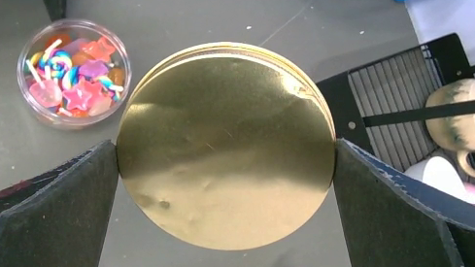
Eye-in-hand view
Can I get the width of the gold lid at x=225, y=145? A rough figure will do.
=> roughly 79 mm
